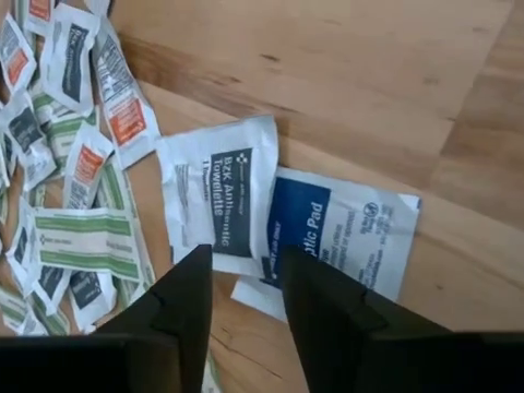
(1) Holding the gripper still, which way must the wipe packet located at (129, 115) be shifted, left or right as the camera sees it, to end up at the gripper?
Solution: right
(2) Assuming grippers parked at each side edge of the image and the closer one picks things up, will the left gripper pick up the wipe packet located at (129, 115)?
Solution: yes
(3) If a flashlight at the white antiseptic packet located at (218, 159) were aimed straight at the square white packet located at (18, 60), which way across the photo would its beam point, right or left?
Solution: left
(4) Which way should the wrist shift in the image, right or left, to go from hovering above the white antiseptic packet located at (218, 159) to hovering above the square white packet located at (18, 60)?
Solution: left
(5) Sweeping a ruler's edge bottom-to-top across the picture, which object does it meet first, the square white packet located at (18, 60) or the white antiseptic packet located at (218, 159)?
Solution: the white antiseptic packet
